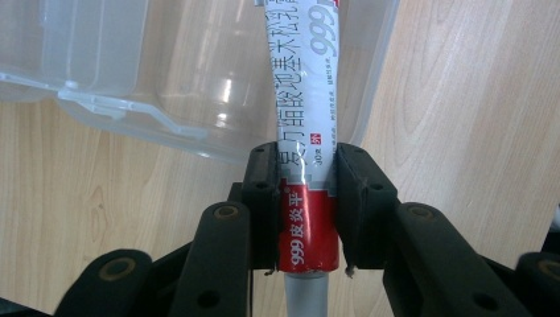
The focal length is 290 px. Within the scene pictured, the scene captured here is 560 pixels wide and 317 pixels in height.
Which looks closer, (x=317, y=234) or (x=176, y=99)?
(x=317, y=234)

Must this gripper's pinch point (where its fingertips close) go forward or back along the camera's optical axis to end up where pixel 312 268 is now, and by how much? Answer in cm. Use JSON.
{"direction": "back", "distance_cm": 2.0}

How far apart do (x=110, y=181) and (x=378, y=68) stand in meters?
0.279

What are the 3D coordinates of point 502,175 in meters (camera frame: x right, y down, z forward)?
(0.180, 0.013, 0.231)

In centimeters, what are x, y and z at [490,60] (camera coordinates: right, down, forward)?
(16.4, -7.7, 22.1)

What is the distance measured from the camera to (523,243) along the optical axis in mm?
235

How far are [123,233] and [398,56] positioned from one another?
313 mm

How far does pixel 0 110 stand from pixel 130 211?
0.583ft

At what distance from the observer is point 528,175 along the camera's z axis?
0.747 ft

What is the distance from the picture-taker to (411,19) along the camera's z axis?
0.226 metres

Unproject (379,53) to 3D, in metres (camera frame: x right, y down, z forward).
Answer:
(0.082, -0.086, 0.234)

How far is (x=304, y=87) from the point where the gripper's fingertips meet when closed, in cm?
3.6

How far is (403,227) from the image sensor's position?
0.067m

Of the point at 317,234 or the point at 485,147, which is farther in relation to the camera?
the point at 485,147

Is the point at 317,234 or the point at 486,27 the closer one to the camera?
the point at 317,234

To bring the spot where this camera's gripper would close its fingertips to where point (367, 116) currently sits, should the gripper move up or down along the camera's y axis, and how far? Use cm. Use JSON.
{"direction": "up", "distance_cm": 4.3}

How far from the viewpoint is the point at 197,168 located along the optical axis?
0.275 metres

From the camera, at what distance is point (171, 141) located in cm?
27.3

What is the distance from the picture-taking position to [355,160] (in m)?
0.091

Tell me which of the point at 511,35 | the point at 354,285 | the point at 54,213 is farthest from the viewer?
the point at 54,213

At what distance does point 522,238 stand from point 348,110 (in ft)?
0.584

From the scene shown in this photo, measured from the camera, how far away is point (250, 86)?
255 millimetres

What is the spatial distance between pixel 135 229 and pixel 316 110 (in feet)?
0.890

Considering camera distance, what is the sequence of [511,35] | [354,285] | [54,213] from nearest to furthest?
[511,35]
[354,285]
[54,213]

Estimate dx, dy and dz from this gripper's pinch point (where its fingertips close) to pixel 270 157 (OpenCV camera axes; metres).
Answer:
(-0.013, -0.008, -0.017)

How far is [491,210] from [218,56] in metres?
0.268

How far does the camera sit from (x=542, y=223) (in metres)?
0.231
